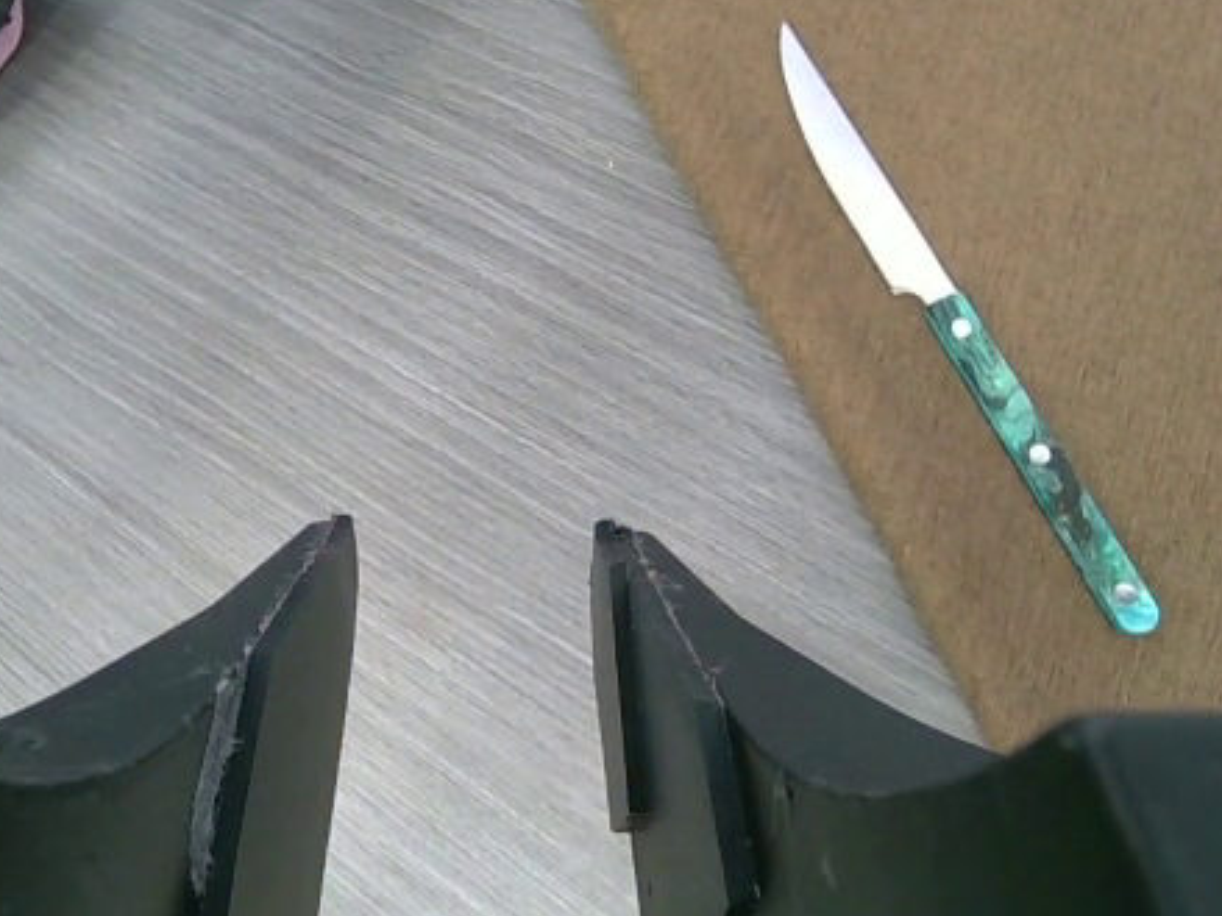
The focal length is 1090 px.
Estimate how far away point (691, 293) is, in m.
0.378
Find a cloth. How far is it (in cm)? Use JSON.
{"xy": [1095, 37], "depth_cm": 36.2}
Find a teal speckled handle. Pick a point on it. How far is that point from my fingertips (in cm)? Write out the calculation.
Where the fingertips would meet: pixel (476, 559), depth ≈ 14.9 cm
Teal speckled handle: pixel (1028, 441), depth ≈ 32.8 cm
Forward = object depth − fingertip depth = 32.8 − 14.9 = 17.9 cm
Right of the fingertips ≈ 16.3 cm
Down from the fingertips ≈ -1.4 cm
Distance = √(forward² + right² + down²) = √(17.9² + 16.3² + (-1.4)²) = 24.2 cm
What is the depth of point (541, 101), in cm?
41.5
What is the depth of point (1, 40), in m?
0.479
